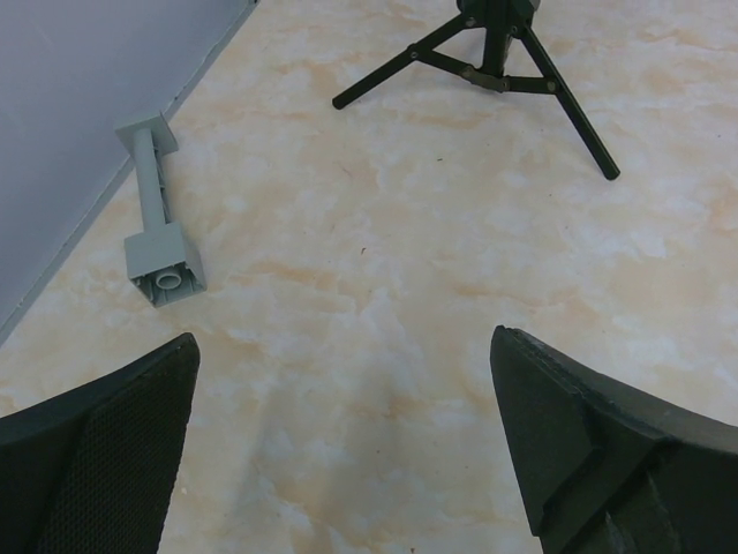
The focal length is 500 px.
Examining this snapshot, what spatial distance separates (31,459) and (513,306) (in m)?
0.23

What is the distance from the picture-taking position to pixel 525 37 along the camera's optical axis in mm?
295

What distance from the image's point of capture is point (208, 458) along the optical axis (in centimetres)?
23.4

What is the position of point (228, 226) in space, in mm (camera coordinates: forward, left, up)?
(308, 88, 31)

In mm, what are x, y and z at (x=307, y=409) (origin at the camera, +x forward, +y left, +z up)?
(242, 30, -64)

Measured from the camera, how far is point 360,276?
0.28 meters

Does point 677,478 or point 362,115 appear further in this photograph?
point 362,115

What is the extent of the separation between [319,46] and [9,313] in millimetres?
296

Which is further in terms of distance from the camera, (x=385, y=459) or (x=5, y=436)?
(x=385, y=459)

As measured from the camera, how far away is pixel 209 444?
237 mm

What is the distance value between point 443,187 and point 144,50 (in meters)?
0.26

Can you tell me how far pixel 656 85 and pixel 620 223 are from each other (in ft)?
0.41

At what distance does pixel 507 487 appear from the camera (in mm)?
216

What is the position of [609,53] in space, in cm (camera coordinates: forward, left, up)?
(36.0, -17.2, 16.0)

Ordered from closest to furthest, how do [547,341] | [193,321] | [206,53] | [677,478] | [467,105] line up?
[677,478], [547,341], [193,321], [467,105], [206,53]

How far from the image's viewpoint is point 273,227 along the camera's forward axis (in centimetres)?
30.4

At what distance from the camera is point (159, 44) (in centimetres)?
39.2

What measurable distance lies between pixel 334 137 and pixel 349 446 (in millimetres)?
206

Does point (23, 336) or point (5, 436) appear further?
point (23, 336)

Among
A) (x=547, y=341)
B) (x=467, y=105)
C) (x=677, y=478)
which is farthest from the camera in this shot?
(x=467, y=105)

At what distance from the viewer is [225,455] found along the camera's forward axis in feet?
0.77

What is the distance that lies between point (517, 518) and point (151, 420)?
16.7 cm

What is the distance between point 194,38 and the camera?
1.385 ft
